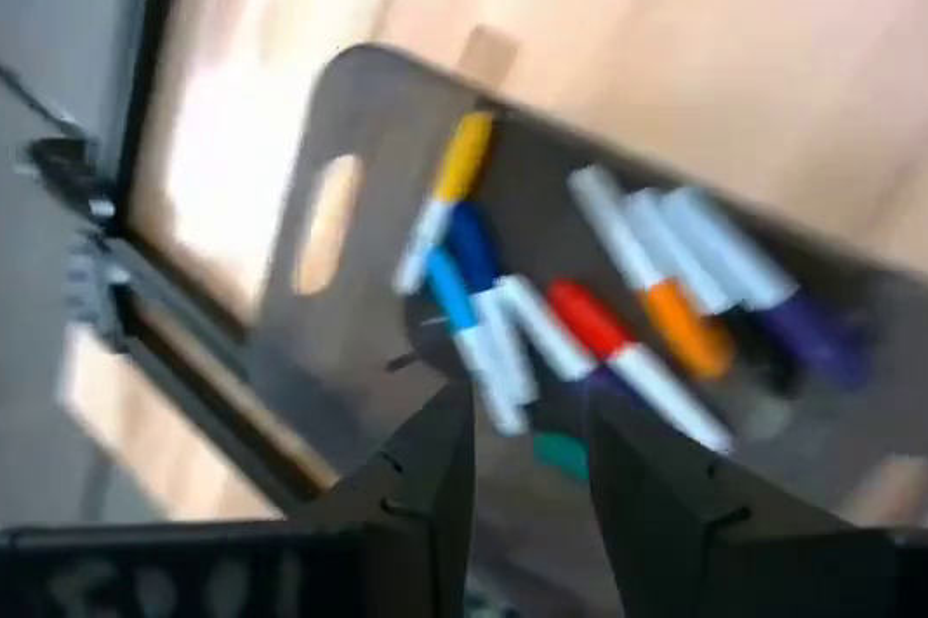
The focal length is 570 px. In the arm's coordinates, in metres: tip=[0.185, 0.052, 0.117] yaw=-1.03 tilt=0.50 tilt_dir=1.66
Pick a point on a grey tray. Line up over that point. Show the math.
Grey tray: pixel (895, 323)
Where the gripper would land: (652, 320)
Error right in the image ≈ 0.079 m
Error up in the image ≈ 0.005 m
Image right, in the arm's axes = (cos(yaw), sin(yaw)) = (cos(-1.03), sin(-1.03)) = (0.515, -0.857)
Image up, in the arm's axes = (-sin(yaw), cos(yaw)) = (0.857, 0.515)
Move = error right · image right + error up · image up = 0.079 · (0.515, -0.857) + 0.005 · (0.857, 0.515) = (0.045, -0.065) m
Target = tip + move = (0.185, 0.052) + (0.045, -0.065) = (0.230, -0.013) m
Distance to move = √(0.045² + (-0.065)²) = 0.079 m
Already lined up (within 0.02 m)? 0.079 ≥ 0.02, so no
